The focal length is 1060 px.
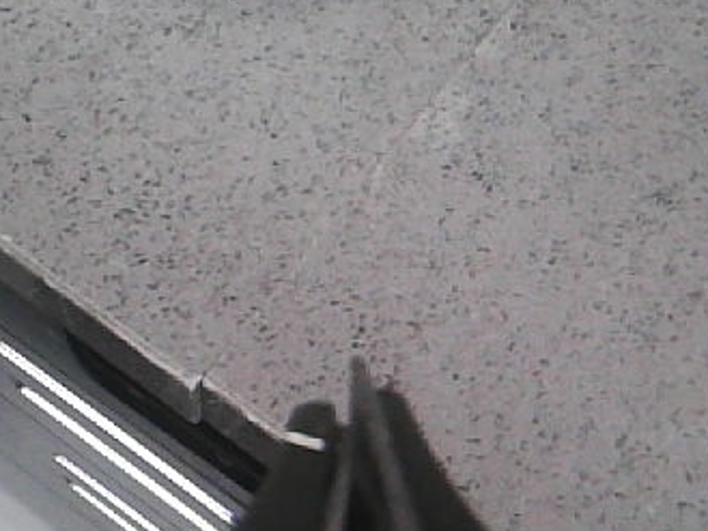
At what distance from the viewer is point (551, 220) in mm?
353

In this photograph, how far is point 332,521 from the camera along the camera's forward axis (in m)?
0.088

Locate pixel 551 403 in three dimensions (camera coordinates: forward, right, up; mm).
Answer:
(326, 60, -41)

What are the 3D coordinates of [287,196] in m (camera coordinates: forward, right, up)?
(0.344, -0.022, 0.022)

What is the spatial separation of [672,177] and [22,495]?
0.864 metres

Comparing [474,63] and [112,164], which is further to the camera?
[474,63]

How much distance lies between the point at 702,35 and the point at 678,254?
0.094 m

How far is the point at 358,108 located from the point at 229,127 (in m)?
0.045

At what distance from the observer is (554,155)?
0.363m

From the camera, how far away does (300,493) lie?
0.303ft

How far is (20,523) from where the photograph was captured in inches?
41.58

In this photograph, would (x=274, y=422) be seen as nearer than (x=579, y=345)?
Yes

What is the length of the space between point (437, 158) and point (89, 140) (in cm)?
11.6

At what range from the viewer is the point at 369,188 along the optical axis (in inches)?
13.75

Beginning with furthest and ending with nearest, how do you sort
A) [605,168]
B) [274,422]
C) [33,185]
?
[605,168] > [33,185] > [274,422]

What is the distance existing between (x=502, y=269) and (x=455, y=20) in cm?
10.0

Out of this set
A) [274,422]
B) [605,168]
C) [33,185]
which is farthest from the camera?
[605,168]

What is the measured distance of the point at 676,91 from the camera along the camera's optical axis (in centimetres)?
38.2

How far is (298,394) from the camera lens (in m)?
0.317

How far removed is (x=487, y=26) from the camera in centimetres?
38.4

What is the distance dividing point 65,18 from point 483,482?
20.8 centimetres

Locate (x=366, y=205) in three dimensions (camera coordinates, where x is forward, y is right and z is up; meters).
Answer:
(0.346, 0.004, 0.020)

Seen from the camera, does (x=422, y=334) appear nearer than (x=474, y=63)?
Yes
